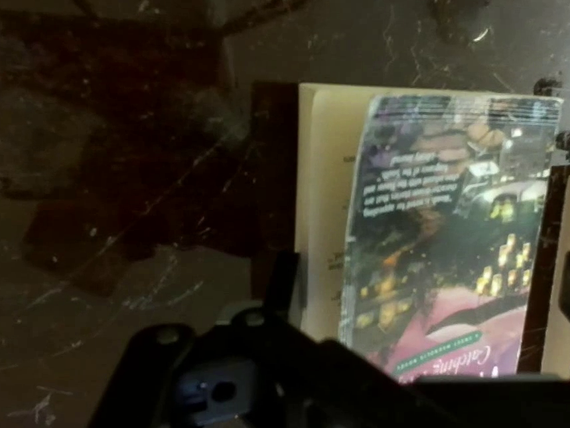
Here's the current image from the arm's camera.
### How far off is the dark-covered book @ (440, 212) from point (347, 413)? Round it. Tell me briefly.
The distance from point (347, 413) to the dark-covered book @ (440, 212) is 10 cm.

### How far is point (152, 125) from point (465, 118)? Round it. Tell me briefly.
The straight-line distance between point (152, 125) and point (465, 118) is 10 cm.

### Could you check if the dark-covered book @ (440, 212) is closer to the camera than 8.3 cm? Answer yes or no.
No.

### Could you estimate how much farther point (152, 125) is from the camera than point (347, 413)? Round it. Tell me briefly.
Behind point (347, 413), at a greater camera distance, sits point (152, 125), by 8 cm.

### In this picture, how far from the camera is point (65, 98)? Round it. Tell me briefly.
In camera coordinates, point (65, 98) has a depth of 15 cm.

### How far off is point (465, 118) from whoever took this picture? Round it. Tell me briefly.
The distance from the camera to point (465, 118) is 16 cm.

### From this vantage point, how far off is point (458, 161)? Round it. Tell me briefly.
Looking through the camera, point (458, 161) is about 16 cm away.

